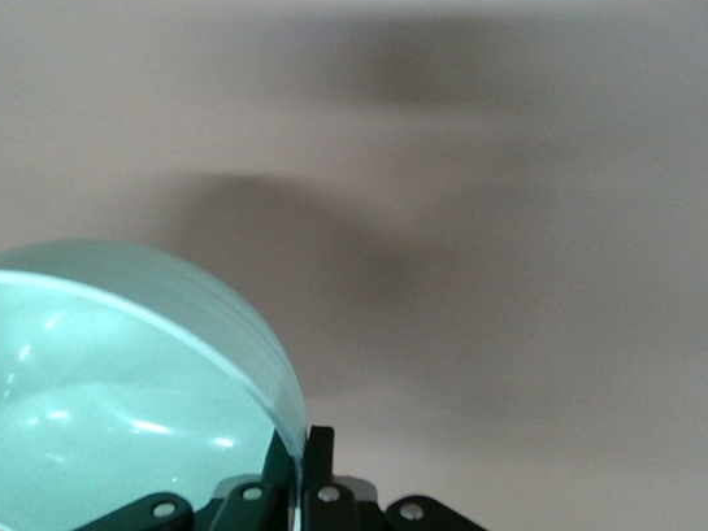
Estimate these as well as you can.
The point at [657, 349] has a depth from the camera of 10.0 inches.
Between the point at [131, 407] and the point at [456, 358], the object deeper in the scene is the point at [456, 358].
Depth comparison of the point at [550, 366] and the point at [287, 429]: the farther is the point at [550, 366].
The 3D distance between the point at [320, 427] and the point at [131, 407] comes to 3.2 inches.
